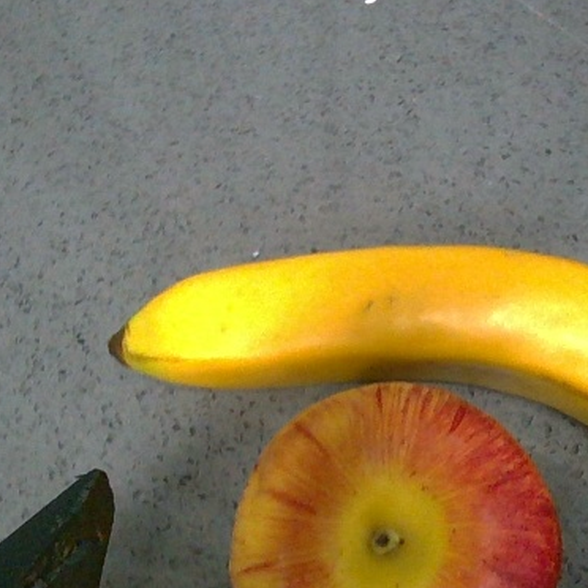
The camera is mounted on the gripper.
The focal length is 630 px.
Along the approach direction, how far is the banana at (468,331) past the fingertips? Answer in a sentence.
The approach-axis offset between the TCP and the banana at (468,331) is 62mm.
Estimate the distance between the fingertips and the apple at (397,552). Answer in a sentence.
Distance from the claw tips to the apple at (397,552) is estimated at 18mm.
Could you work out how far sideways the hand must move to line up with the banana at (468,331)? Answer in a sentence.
Measured left/right from the fingertips, the banana at (468,331) sits 31mm right.
